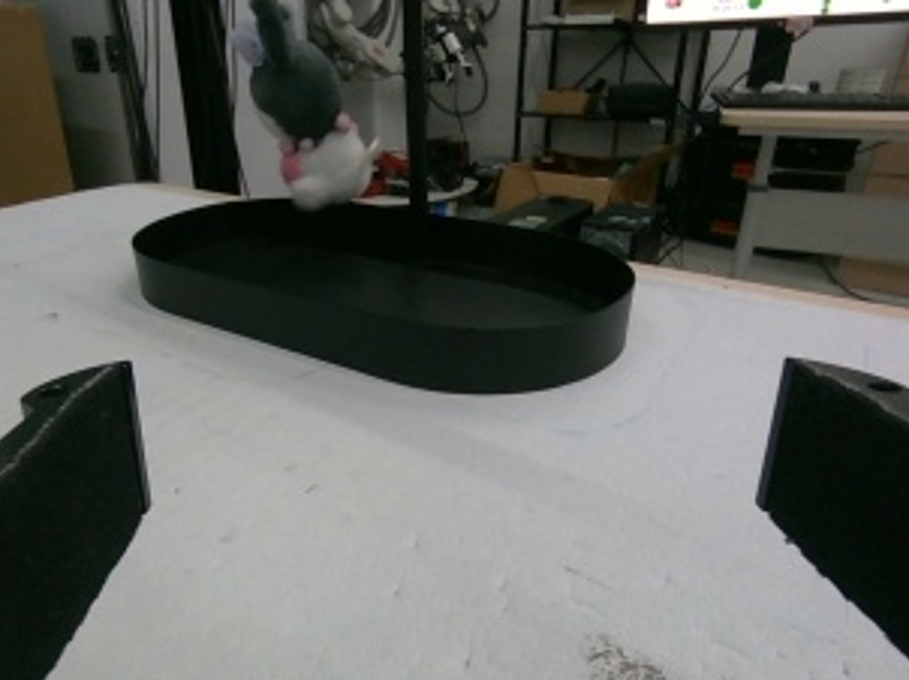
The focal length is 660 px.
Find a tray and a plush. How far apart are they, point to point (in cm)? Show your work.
Tray: pixel (449, 305), depth ≈ 35.7 cm
Plush: pixel (326, 157), depth ≈ 41.9 cm
Offset across the image ≈ 12.3 cm
Depth offset = 41.9 − 35.7 = 6.2 cm
Total distance = √(offset across the image² + depth offset²) = √(12.3² + 6.2²) = 13.8 cm
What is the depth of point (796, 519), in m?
0.084
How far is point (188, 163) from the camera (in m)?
1.523
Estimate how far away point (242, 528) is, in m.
0.199
